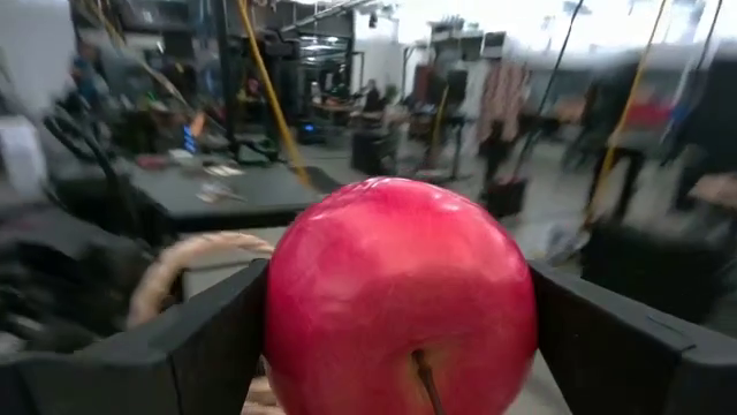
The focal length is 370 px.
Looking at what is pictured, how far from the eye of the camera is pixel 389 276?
8.0 cm

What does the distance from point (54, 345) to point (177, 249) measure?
0.480ft

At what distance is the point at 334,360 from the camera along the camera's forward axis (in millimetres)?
80

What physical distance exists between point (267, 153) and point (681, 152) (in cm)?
287.0

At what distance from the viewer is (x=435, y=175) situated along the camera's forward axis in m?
4.840

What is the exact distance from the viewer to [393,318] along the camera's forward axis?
8.0cm

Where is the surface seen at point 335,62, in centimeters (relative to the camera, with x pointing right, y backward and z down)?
(-43.5, -536.1, -211.7)

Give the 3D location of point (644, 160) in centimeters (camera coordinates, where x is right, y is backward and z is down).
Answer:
(193.3, -255.4, -33.8)

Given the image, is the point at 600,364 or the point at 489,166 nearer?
the point at 600,364

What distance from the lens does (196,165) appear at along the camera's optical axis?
110.0cm

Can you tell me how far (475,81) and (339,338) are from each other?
476.0cm

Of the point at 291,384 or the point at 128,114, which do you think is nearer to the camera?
the point at 291,384

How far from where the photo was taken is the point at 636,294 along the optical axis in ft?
6.620

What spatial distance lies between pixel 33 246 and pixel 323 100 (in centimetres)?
555.8

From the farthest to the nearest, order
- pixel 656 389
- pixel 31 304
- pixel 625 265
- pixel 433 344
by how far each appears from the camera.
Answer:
pixel 625 265
pixel 31 304
pixel 433 344
pixel 656 389

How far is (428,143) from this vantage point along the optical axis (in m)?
4.836

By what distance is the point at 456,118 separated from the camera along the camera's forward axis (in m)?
4.576

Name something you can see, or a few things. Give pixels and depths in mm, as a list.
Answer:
- big red apple [401,293]: 79 mm
